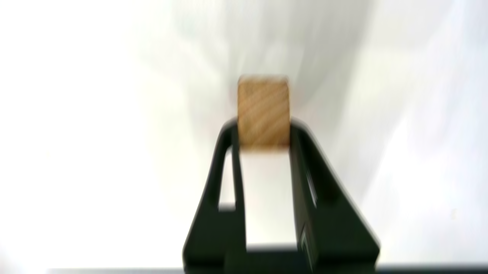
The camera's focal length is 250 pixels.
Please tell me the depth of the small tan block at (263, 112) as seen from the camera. 4.5 inches
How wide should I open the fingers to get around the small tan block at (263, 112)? 1.0 inches
